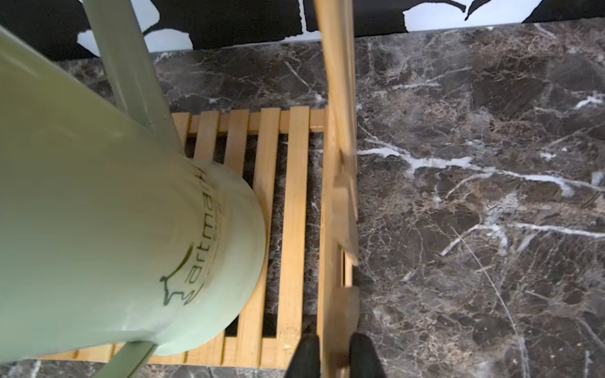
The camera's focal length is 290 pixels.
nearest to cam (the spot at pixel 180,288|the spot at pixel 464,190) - the spot at pixel 180,288
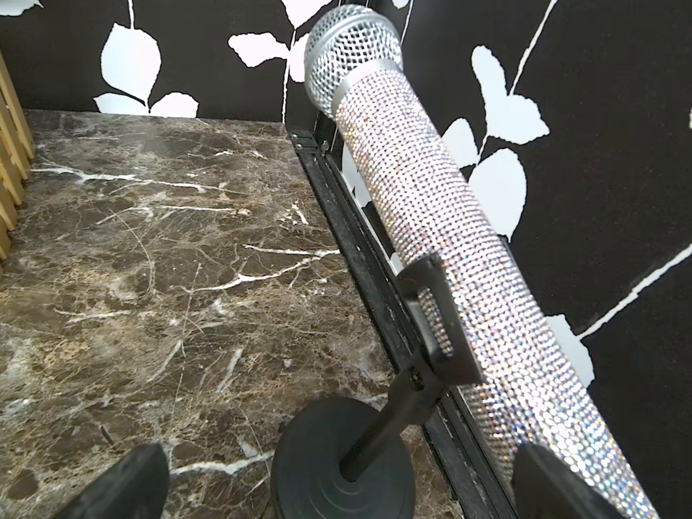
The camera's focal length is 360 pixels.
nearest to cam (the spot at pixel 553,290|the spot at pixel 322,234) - the spot at pixel 553,290
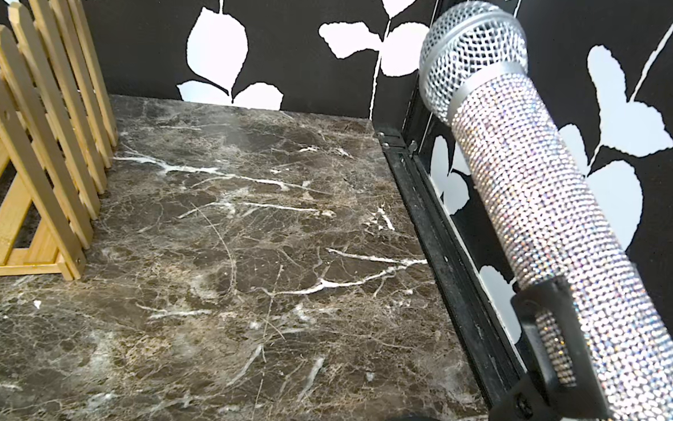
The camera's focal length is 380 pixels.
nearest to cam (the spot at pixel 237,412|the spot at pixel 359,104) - the spot at pixel 237,412
